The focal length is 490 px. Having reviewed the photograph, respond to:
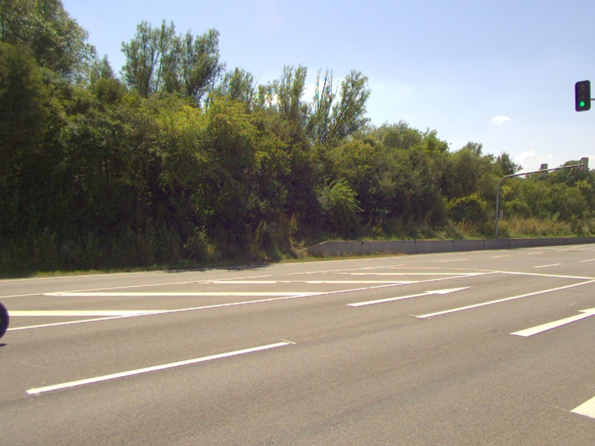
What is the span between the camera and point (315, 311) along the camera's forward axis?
27.7 feet

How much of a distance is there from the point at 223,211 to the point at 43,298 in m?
13.8

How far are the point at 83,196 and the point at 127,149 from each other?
9.03ft

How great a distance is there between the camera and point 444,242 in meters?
34.3

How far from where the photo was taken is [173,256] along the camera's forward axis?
20.3 meters

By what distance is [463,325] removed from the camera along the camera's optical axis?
7473mm

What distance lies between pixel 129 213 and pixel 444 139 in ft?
131

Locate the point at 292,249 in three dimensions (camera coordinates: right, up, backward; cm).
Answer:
(-26, -130, -2453)

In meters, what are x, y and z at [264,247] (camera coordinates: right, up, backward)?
(-1.60, -1.15, -23.78)

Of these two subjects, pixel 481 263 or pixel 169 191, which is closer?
pixel 481 263

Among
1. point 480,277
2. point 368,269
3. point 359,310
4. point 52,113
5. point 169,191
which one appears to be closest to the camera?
point 359,310

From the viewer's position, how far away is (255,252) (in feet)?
75.9

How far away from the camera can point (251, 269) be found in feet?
53.9

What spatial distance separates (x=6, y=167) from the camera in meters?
17.3

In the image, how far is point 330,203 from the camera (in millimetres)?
29027

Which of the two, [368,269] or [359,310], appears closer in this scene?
[359,310]

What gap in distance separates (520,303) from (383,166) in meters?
26.1

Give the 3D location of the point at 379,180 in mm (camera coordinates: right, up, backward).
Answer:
(5508, 2747, -32672)

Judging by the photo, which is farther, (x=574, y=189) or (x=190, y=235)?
(x=574, y=189)

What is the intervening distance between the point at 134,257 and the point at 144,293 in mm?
9237

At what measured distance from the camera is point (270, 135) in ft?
89.3

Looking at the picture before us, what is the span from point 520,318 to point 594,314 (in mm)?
1465

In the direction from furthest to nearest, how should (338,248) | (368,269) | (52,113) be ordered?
1. (338,248)
2. (52,113)
3. (368,269)
